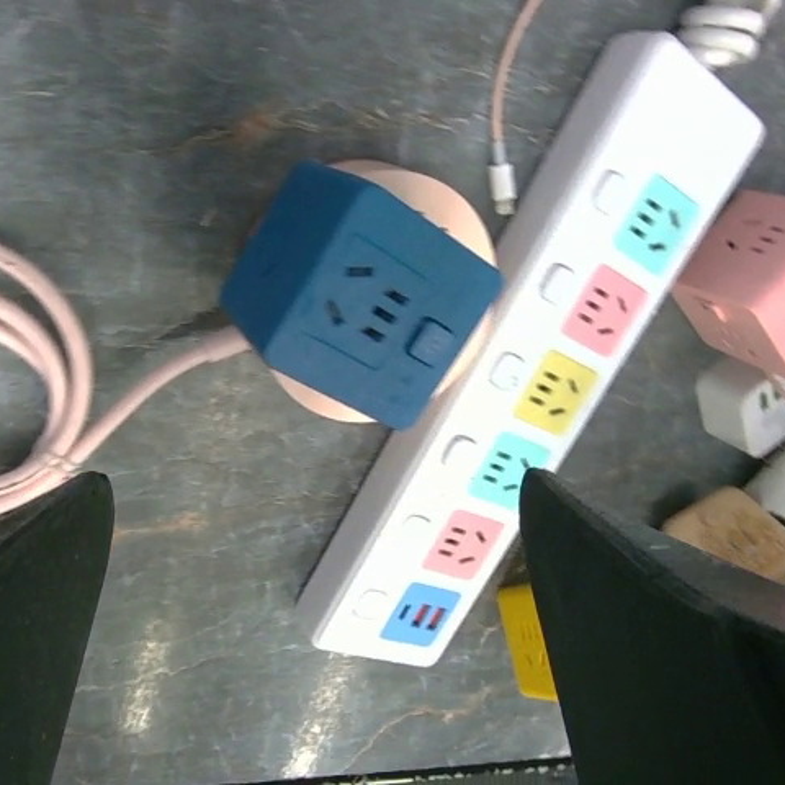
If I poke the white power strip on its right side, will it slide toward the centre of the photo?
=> yes
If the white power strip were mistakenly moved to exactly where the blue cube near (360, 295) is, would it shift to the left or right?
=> left
